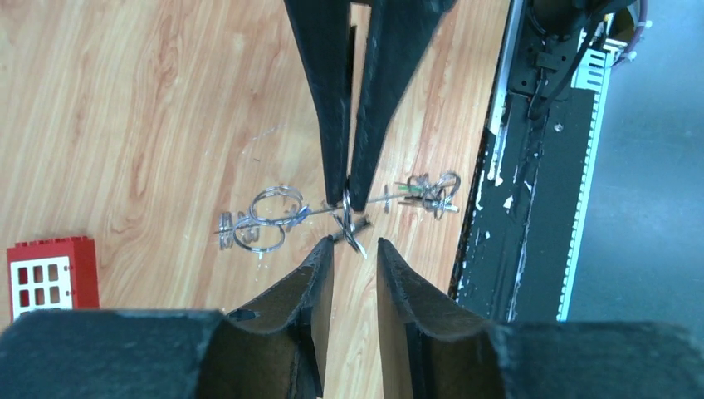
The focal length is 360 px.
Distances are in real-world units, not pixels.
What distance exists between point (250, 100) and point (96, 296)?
0.269 metres

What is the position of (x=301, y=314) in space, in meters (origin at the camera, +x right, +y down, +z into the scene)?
(-0.012, 0.023, 0.075)

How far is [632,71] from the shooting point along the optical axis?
16.70 inches

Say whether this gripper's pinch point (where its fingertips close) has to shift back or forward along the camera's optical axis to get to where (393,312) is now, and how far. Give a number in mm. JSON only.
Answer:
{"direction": "back", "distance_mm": 55}

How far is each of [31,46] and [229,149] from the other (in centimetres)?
24.6

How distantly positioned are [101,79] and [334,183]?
1.344 ft

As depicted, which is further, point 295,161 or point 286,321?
point 295,161

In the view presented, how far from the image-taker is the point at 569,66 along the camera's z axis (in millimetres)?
410

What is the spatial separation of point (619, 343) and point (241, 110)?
1.365ft

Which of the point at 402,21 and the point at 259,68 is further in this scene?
the point at 259,68

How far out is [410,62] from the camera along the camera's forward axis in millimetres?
94

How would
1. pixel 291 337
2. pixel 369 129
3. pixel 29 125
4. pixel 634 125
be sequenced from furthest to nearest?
pixel 634 125, pixel 29 125, pixel 369 129, pixel 291 337

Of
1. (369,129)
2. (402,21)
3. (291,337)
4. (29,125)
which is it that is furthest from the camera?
(29,125)

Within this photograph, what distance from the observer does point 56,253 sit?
0.352 m

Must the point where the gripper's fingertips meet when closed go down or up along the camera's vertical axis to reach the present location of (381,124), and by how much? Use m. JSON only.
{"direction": "up", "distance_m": 0.041}

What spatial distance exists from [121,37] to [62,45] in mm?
64

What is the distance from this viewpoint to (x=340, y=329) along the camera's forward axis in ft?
1.292

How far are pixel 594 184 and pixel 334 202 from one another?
1.317ft

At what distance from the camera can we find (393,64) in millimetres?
94

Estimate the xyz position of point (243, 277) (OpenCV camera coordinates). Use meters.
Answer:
(-0.126, 0.081, 0.392)

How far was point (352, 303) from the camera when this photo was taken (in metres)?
0.396

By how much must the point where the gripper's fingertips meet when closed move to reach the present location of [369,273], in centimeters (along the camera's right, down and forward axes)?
(1.3, 6.1, 24.9)

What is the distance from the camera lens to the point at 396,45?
3.57 inches

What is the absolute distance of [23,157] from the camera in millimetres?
387

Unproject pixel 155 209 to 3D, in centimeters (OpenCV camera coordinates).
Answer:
(-22.2, 0.7, 39.1)

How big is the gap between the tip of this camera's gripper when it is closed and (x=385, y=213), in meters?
0.255

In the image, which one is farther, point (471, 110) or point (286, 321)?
point (471, 110)
